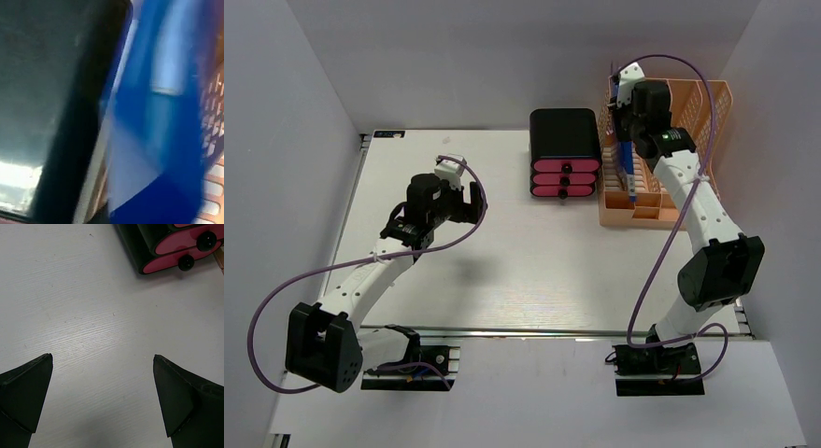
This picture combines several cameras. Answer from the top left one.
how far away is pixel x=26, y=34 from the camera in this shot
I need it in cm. 28.2cm.
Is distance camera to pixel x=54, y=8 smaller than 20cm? No.
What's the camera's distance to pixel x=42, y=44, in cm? 28.1cm.
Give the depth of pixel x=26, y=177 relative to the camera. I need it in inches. 9.9in.
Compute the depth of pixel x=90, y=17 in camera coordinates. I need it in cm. 29.4cm.
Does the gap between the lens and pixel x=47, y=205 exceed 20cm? Yes.
